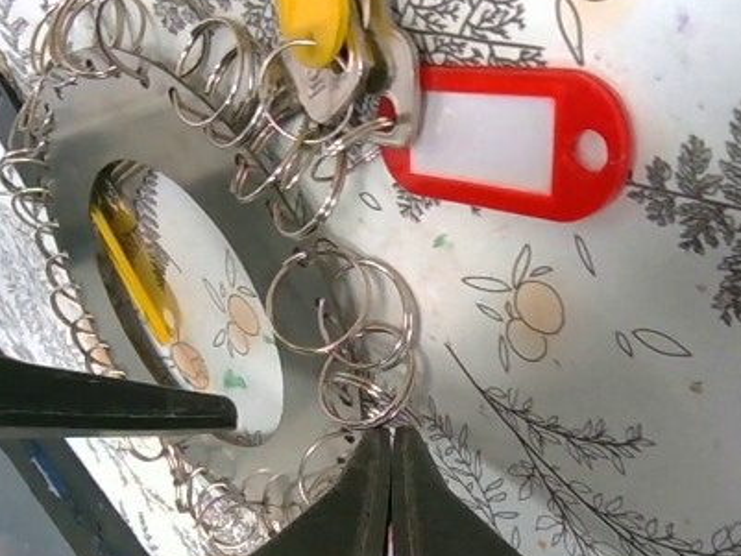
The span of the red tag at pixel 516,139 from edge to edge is 0.022 m.
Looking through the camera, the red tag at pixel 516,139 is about 0.114 m away.
